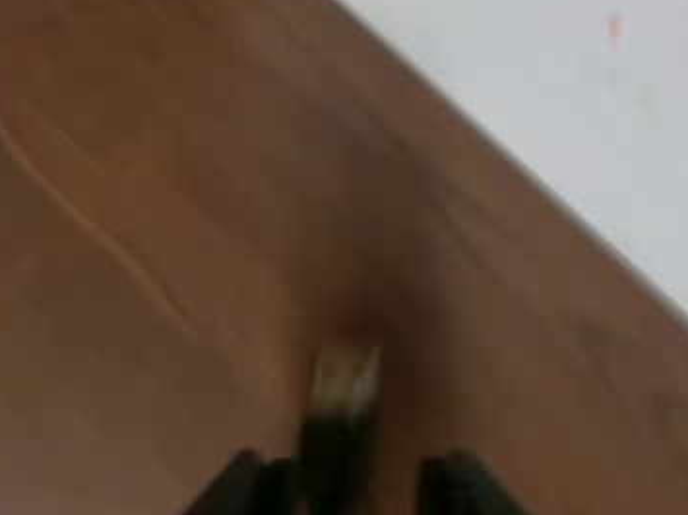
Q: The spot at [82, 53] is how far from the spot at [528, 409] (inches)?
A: 18.6 inches.
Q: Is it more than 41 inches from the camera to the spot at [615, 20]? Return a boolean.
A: False
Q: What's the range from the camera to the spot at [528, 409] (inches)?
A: 20.0 inches.
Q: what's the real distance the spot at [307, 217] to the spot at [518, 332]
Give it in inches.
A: 8.1 inches.
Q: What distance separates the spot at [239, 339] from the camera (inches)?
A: 18.1 inches.
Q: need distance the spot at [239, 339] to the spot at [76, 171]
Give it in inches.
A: 7.1 inches.
